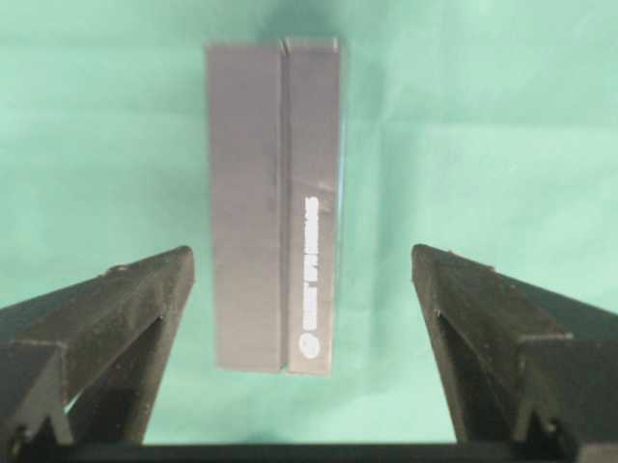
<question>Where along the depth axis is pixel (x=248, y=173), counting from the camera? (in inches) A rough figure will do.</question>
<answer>11 inches</answer>
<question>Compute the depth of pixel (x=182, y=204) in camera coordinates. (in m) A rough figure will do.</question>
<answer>0.36 metres</answer>
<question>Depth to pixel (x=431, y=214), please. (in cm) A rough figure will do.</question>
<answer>35 centimetres</answer>
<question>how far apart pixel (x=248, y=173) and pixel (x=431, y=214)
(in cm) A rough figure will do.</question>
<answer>13 centimetres</answer>
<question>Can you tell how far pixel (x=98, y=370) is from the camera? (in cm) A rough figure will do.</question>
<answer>11 centimetres</answer>
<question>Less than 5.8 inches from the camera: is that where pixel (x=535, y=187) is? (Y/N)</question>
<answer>N</answer>
